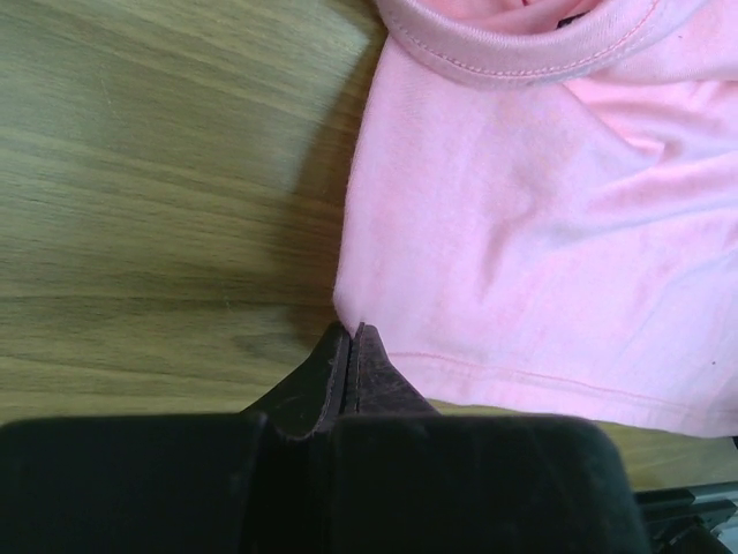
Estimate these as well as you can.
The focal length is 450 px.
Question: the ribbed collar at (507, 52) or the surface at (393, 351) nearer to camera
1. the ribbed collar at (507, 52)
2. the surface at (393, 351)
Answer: 1

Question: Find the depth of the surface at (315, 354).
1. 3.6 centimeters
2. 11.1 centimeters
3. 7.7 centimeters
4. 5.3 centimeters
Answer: 2

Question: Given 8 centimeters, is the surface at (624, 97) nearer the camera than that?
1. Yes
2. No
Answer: 2

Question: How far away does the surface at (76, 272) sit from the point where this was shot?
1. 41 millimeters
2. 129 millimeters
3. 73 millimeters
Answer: 2

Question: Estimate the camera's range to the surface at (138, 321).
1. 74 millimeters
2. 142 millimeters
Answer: 2

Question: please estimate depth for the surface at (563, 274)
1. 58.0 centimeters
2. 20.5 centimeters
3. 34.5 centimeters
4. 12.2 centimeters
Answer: 2

